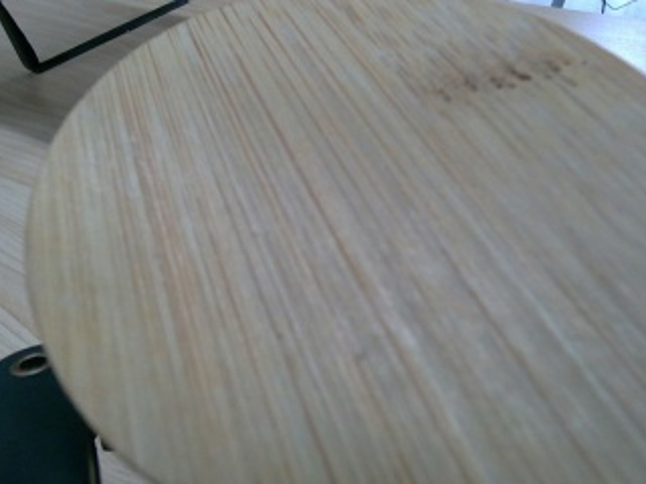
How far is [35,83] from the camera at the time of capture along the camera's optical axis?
0.329 m

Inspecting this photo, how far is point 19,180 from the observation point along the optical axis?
24.5 cm

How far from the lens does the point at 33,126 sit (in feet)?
0.938

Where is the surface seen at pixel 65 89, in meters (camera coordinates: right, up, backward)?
(-0.193, 0.115, -0.321)

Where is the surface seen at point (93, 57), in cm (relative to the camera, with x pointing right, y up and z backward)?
(-19.2, 15.5, -35.9)

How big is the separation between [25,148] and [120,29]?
7.21 inches

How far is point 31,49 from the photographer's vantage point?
338mm

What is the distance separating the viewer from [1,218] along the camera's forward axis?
22.4 cm

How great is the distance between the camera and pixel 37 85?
1.068 ft

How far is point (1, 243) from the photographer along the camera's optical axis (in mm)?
212

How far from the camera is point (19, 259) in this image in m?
0.204

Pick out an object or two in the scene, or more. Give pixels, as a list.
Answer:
- round lid [384, 243]
